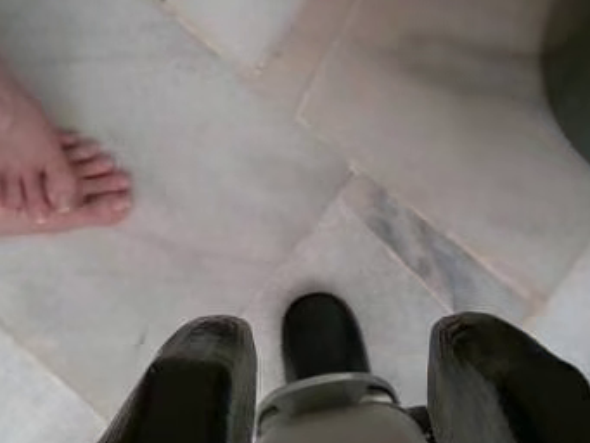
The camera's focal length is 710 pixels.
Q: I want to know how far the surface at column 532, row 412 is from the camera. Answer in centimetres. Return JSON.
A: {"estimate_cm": 6.8}
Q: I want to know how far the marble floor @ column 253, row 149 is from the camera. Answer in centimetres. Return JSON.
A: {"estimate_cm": 65.4}
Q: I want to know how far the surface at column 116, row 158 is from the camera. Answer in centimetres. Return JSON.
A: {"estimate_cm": 66.5}
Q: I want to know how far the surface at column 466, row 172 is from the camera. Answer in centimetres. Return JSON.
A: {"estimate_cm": 63.7}
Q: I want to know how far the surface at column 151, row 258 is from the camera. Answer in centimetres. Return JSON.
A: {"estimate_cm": 65.6}
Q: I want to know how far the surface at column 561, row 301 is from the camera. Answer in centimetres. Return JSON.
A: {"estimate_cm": 62.2}
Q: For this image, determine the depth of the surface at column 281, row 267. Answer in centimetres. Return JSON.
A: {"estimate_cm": 64.5}
